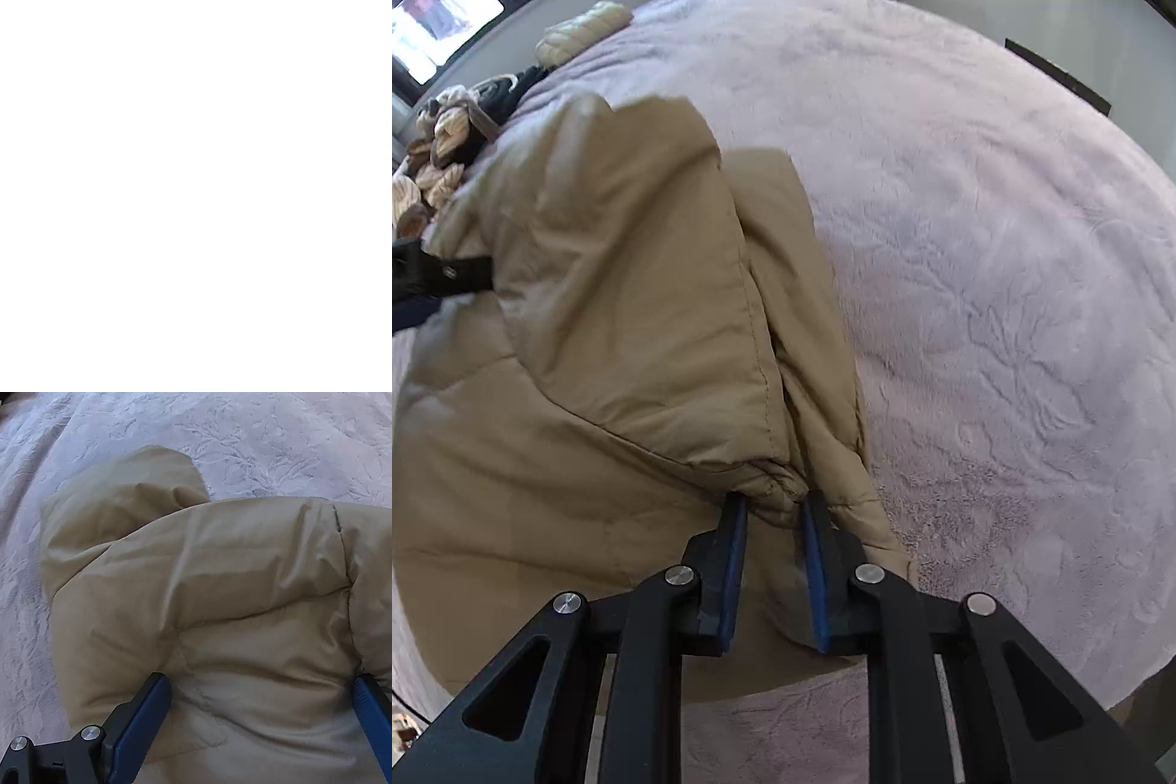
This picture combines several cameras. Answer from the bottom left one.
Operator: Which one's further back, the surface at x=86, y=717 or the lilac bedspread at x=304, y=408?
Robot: The lilac bedspread at x=304, y=408 is further.
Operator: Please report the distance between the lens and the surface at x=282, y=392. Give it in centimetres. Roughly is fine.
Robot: I'd estimate 30 cm.
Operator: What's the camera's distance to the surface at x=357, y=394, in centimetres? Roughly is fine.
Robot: Somewhere near 28 cm.
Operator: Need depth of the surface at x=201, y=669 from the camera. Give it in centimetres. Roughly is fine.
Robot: Around 12 cm.
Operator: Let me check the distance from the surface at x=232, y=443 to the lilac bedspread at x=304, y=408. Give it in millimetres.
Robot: 118 mm
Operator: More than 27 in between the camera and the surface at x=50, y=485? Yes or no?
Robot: No.
